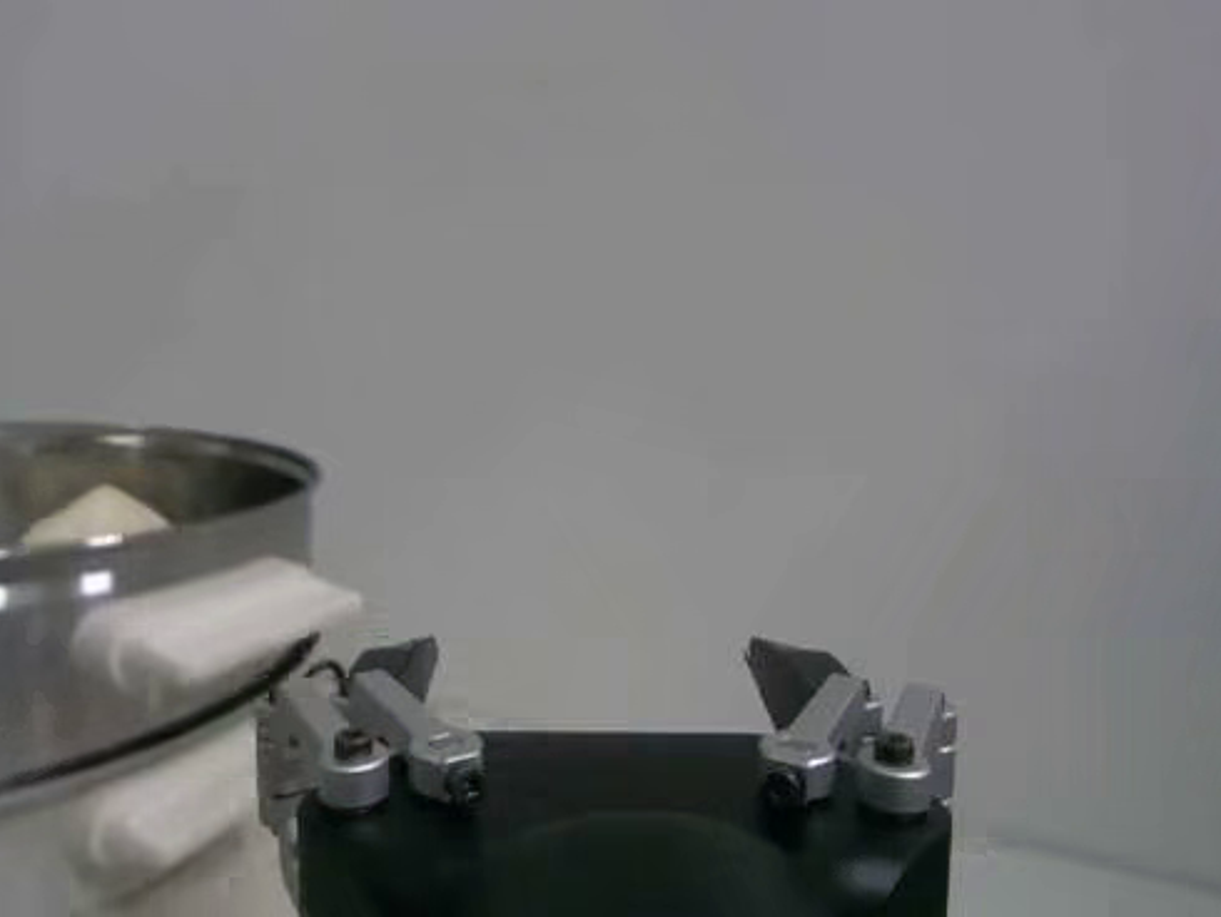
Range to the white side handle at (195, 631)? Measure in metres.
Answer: 0.244 metres
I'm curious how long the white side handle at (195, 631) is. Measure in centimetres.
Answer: 8.5 centimetres
